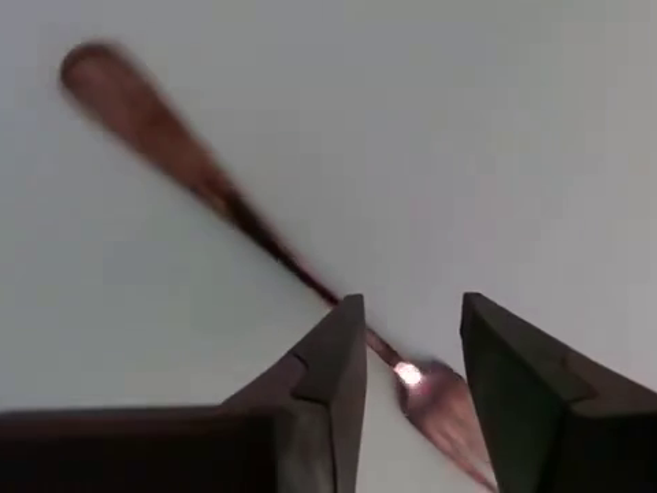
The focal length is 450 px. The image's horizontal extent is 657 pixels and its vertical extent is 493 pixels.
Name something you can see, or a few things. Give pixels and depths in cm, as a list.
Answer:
- copper-toned handle (188, 151): 13.6 cm

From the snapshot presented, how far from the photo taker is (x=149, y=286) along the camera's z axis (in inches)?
5.43

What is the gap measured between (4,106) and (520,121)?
0.162 meters

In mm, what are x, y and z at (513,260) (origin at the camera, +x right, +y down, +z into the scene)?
(72, 6, 166)

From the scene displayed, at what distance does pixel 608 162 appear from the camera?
0.565 feet

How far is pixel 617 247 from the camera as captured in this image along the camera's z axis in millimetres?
177

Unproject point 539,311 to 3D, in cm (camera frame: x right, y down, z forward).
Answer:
(8.4, 2.6, 17.1)

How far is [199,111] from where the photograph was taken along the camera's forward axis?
136mm

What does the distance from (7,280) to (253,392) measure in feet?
0.337

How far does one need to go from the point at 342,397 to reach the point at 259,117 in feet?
0.317

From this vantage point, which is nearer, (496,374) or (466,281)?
(496,374)

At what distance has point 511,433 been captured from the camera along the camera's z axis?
0.074 meters

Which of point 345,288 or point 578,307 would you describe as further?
point 578,307

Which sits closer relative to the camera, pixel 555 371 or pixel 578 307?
pixel 555 371

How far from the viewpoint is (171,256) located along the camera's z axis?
138 millimetres

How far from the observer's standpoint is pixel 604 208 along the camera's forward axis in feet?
0.570

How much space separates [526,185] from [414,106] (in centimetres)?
5.4

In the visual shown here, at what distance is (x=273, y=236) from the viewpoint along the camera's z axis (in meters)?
0.145
